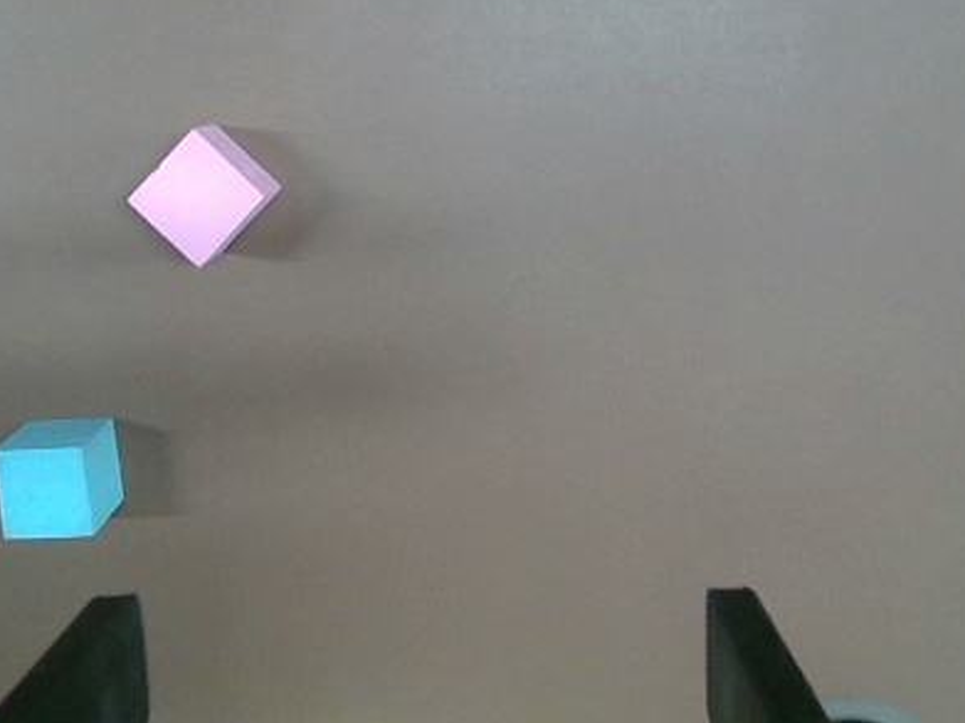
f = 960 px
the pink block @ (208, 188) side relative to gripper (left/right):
left
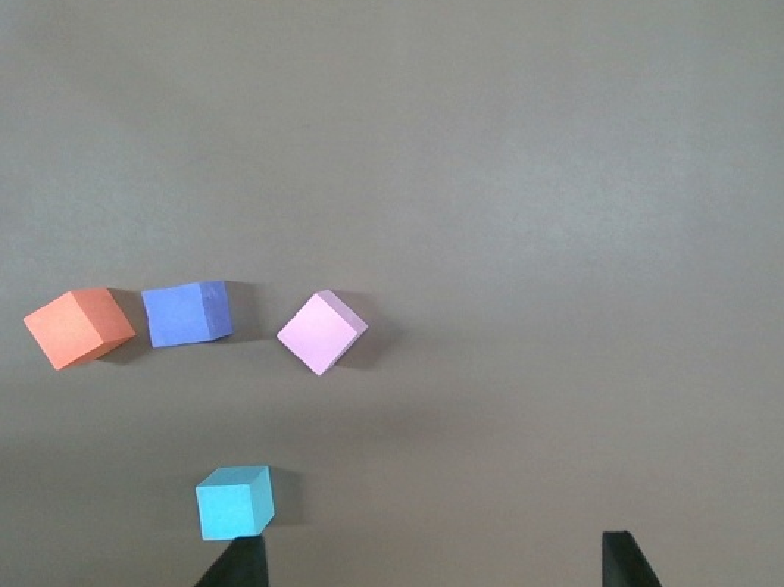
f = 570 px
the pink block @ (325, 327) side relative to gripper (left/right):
left
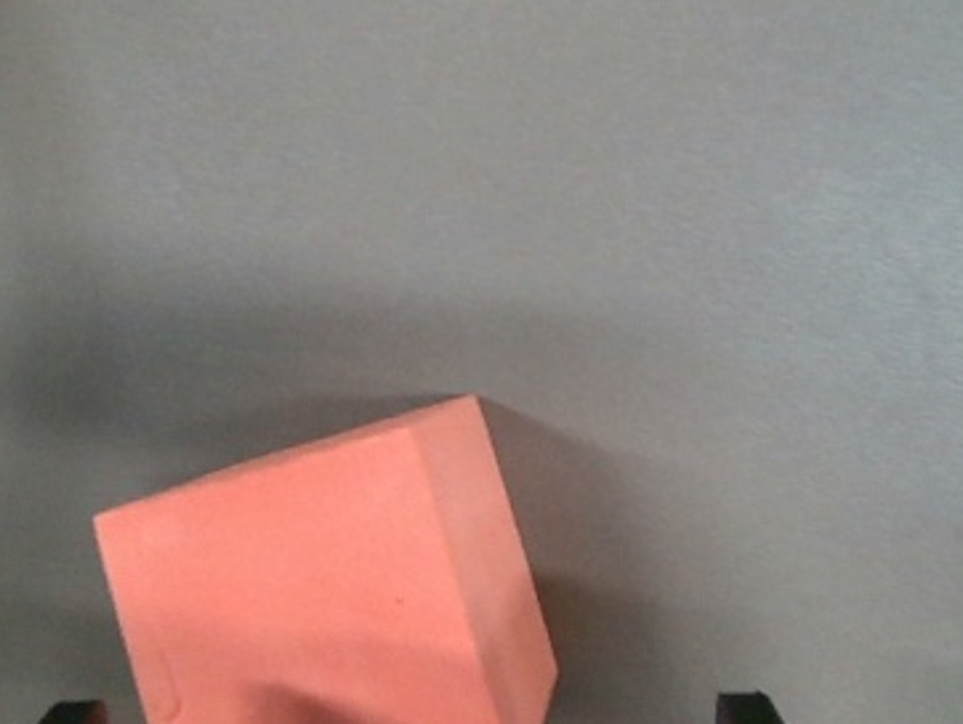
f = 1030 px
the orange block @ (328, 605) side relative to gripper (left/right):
left
